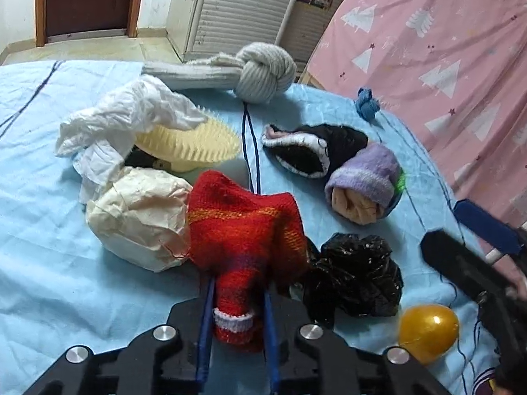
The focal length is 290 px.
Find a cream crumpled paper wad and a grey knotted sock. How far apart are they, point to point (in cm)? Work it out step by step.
Cream crumpled paper wad: pixel (138, 218), depth ~ 11.7 cm
Grey knotted sock: pixel (258, 71), depth ~ 22.9 cm
Difference across the image ~ 13.9 cm
Depth difference = 22.9 - 11.7 = 11.2 cm
Total distance = sqrt(difference across the image**2 + depth difference**2) = sqrt(13.9**2 + 11.2**2) = 17.9 cm
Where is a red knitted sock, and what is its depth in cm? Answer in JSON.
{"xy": [244, 235], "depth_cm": 10.8}
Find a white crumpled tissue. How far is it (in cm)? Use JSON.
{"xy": [124, 125], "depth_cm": 13.6}
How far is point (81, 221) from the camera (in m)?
0.14
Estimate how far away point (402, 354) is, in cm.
6.3
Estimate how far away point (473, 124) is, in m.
0.92
